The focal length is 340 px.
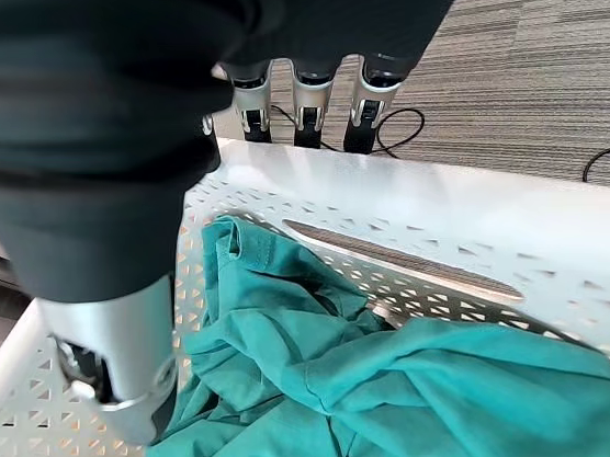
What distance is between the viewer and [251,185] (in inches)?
6.42

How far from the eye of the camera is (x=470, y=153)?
0.728m

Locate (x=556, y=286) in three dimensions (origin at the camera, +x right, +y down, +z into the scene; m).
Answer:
(0.076, 0.018, 0.110)

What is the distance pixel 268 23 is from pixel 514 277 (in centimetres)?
10.5

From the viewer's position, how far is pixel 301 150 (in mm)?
144

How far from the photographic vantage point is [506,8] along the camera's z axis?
2.811ft

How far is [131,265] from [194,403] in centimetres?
17.5

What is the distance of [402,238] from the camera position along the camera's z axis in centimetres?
13.1

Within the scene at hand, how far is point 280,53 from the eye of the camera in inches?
3.07

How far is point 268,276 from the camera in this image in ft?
0.685

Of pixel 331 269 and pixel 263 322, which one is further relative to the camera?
pixel 331 269

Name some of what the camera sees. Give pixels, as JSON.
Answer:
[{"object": "teal garment", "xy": [387, 402]}]

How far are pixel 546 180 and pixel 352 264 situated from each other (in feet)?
0.342

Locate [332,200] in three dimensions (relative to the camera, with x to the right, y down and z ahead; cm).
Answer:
(1.0, -1.1, 13.3)

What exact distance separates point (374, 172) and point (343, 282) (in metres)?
0.101

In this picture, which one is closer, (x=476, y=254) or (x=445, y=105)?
(x=476, y=254)

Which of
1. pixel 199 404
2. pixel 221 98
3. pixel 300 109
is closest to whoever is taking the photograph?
pixel 221 98

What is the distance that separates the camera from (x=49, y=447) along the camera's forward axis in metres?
0.196
